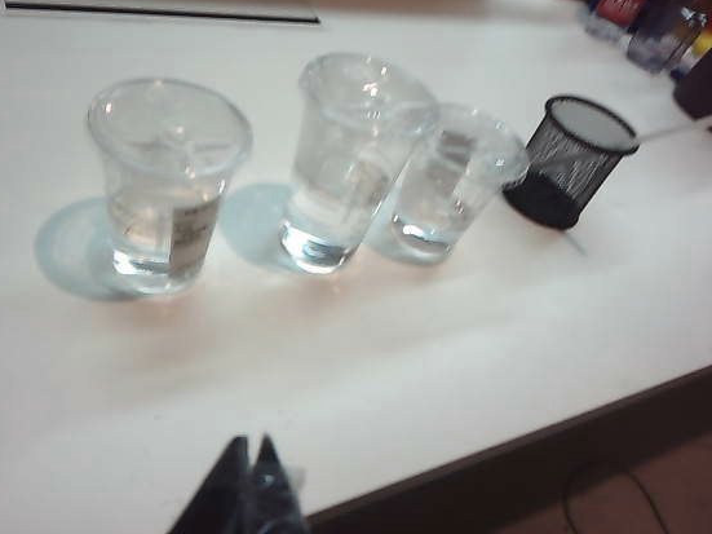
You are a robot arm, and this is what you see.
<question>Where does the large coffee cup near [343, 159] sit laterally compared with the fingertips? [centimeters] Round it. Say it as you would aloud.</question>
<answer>Right: three centimetres</answer>
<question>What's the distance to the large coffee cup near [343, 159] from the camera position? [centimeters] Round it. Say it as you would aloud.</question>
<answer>Thirty-eight centimetres</answer>
